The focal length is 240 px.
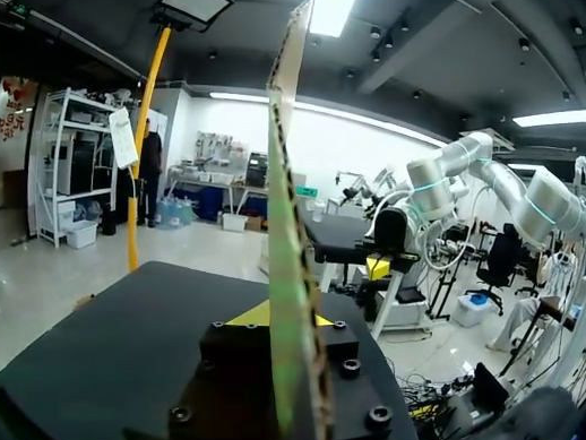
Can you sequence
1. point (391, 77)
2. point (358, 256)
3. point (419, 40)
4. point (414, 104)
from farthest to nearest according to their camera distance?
point (414, 104) → point (391, 77) → point (419, 40) → point (358, 256)

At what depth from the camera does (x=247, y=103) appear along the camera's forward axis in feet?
14.727

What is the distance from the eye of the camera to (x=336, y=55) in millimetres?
3392

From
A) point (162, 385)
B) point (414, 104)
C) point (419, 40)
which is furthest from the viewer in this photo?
point (414, 104)

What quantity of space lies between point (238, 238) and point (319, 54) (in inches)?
136.67

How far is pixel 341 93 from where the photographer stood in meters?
4.147

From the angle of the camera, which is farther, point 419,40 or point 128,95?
point 128,95

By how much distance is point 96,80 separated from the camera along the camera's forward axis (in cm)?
249.5

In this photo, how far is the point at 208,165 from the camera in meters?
4.573

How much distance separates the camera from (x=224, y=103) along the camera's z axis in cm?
447.4

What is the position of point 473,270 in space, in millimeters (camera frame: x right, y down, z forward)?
(3705, 1057, 3789)

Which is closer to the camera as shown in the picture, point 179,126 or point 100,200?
point 100,200

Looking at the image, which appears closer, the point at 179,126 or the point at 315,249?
the point at 315,249

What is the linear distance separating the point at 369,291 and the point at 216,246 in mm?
2066

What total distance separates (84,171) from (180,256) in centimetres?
169.2

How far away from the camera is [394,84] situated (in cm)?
389.0

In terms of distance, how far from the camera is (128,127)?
744mm

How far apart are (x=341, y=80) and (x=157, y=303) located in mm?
4836

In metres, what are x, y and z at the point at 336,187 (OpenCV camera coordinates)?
(0.868, -0.650, 4.672)

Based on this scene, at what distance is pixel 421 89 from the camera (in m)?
3.715

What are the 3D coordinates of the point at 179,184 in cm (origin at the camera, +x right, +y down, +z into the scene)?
(-224.9, -69.3, 433.0)

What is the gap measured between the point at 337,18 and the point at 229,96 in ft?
11.759

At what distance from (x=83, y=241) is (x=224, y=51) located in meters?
4.053
